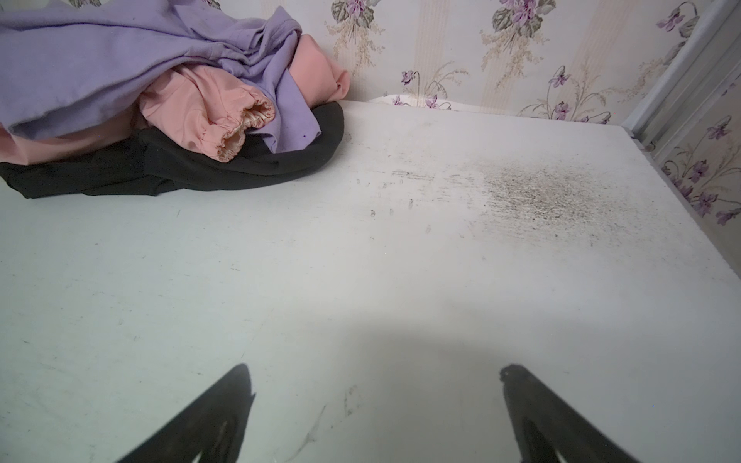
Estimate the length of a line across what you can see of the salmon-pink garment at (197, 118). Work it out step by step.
Physical size ~ 8.6 cm
Edge pixels: (178, 144), (231, 74)
Size in pixels = sqrt((231 - 178)**2 + (144 - 74)**2) = 88 px
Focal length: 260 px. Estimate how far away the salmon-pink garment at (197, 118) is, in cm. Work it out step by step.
Distance from the camera = focal length * physical size / size in pixels = 260 * 8.6 / 88 = 25.4 cm
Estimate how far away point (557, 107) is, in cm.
38.6
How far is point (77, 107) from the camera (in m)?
0.24
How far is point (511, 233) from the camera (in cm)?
23.2
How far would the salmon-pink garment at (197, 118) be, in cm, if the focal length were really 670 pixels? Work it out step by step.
Distance from the camera = focal length * physical size / size in pixels = 670 * 8.6 / 88 = 65.5 cm
